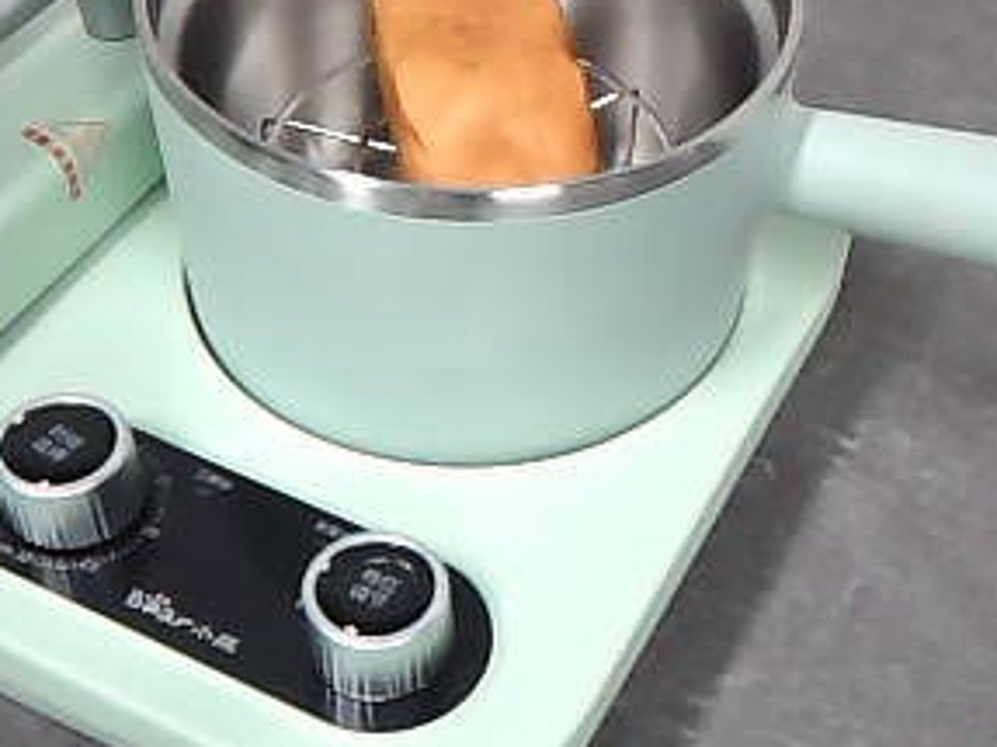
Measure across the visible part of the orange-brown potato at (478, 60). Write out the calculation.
Actual size ~ 4.7 cm
Edge pixels: (378, 85), (574, 37)
Size in the image = sqrt((574 - 378)**2 + (85 - 37)**2) = 202 px
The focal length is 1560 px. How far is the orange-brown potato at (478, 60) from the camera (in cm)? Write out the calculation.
Distance = focal length * actual size / size in the image = 1560 * 4.7 / 202 = 36.3 cm
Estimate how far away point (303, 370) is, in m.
0.38
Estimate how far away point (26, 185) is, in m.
0.41
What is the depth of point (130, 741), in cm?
35.9
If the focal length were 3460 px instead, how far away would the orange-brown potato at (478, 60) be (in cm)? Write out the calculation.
Distance = focal length * actual size / size in the image = 3460 * 4.7 / 202 = 80.5 cm
